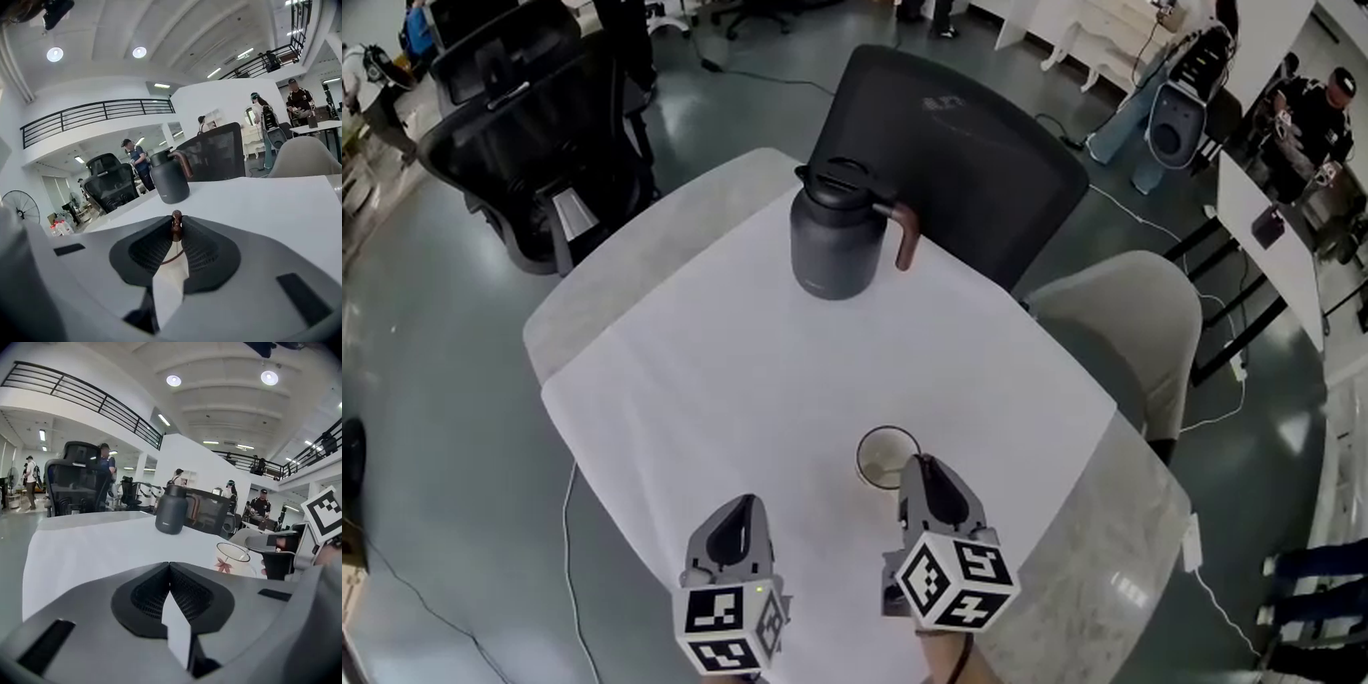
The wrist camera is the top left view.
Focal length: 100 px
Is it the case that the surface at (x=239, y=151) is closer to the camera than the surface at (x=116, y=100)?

Yep.

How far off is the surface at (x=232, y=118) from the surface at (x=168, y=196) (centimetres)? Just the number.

347

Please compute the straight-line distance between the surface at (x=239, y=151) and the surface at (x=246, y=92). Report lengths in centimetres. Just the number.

335

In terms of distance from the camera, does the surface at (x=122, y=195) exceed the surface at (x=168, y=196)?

Yep.

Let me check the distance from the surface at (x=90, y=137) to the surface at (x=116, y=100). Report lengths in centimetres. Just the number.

172

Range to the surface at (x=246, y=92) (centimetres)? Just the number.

199

